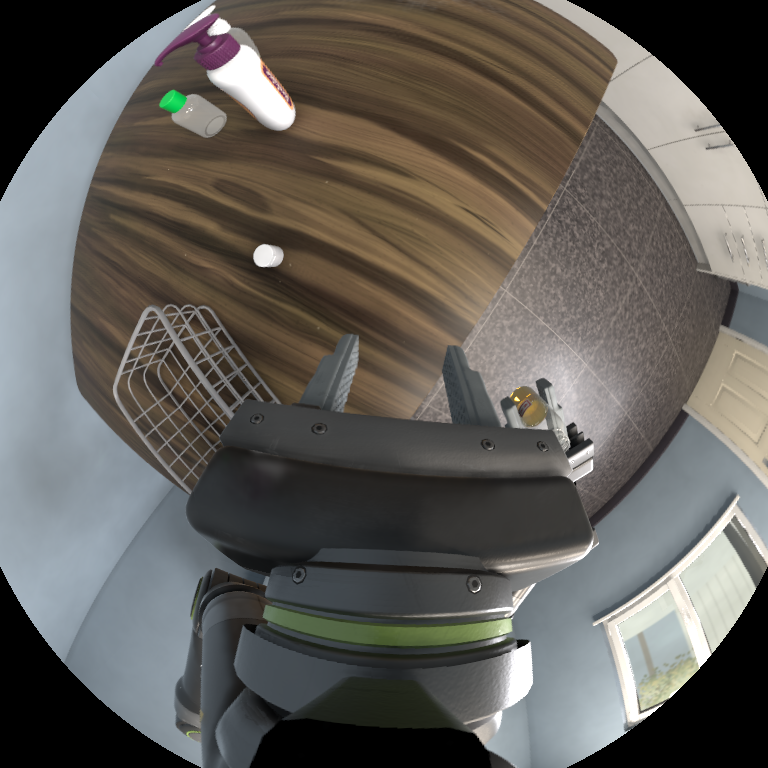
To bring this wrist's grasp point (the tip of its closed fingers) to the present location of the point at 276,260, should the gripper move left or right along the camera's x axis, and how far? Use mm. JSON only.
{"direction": "left", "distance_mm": 118}

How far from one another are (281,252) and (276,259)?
0.013 metres

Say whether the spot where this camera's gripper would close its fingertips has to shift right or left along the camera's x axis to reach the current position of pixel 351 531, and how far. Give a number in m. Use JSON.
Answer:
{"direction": "left", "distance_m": 0.018}

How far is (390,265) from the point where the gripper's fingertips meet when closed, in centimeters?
11.7

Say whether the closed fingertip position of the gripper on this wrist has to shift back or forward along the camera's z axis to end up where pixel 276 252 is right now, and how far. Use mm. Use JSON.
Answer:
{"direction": "forward", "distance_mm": 50}

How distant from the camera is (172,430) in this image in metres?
0.341

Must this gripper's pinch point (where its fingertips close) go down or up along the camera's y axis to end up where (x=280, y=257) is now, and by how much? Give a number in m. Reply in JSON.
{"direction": "up", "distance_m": 0.108}

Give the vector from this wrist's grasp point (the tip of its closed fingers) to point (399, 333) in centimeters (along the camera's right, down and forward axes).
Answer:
(0.5, -3.2, 9.6)

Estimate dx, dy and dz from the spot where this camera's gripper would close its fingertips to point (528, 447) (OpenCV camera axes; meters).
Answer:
(0.035, 0.040, -0.092)

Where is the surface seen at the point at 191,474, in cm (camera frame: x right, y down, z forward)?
(-38.1, 17.9, 38.5)

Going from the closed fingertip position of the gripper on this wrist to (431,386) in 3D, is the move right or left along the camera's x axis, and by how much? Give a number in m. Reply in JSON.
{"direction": "right", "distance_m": 0.041}

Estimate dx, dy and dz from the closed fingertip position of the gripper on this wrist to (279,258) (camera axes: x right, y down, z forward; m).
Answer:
(-0.117, -0.107, 0.060)

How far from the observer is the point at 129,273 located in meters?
0.229

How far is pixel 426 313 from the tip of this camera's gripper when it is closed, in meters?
0.104

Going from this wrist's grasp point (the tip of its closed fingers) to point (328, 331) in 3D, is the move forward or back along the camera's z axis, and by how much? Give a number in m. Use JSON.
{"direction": "forward", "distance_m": 0.098}

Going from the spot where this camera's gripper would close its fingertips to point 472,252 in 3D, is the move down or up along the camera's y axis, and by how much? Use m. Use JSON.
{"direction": "up", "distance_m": 0.110}

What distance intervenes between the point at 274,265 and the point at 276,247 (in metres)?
0.019

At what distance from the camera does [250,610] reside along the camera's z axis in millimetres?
103

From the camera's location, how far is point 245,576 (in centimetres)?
109.5
